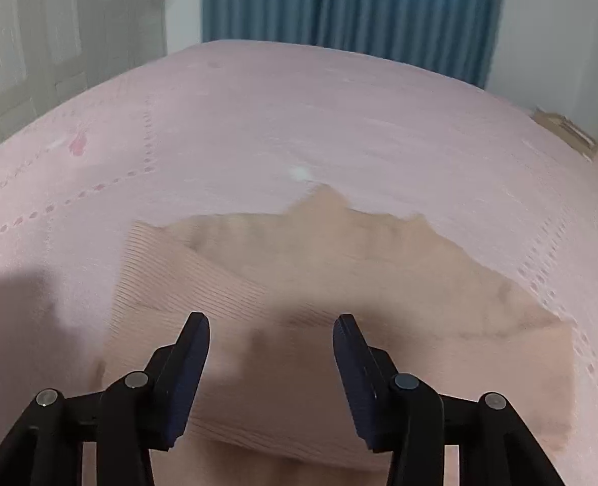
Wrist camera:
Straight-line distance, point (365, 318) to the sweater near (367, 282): 38mm.
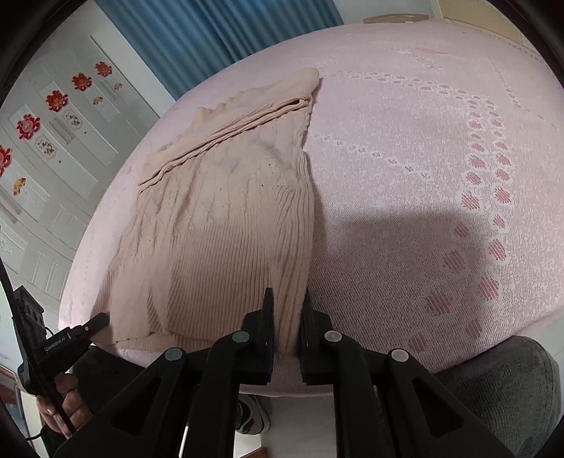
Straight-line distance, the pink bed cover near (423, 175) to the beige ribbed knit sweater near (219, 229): 174mm.
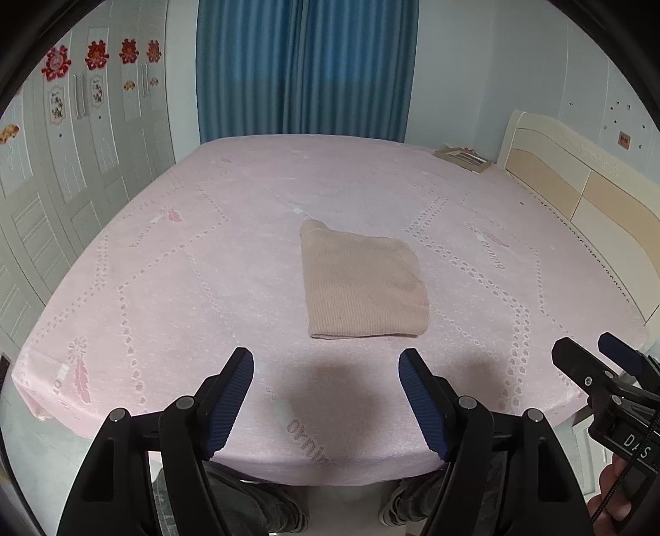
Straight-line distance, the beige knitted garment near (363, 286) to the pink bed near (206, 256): 360mm.
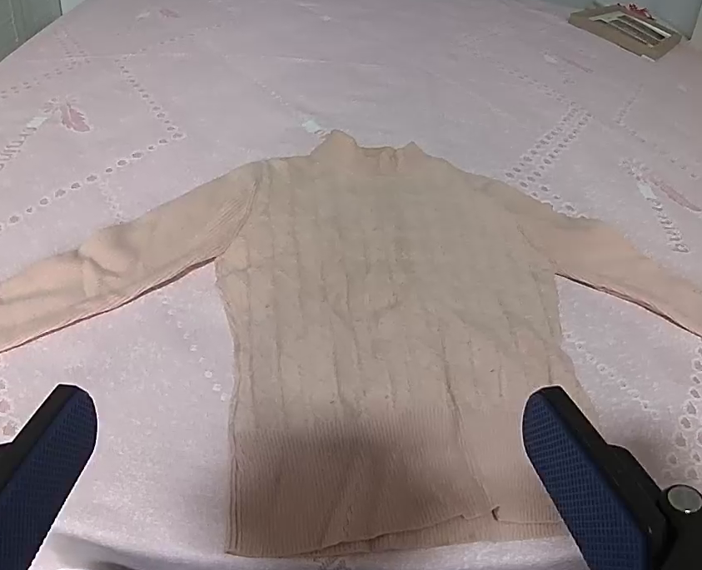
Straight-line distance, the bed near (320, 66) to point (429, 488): 784mm.
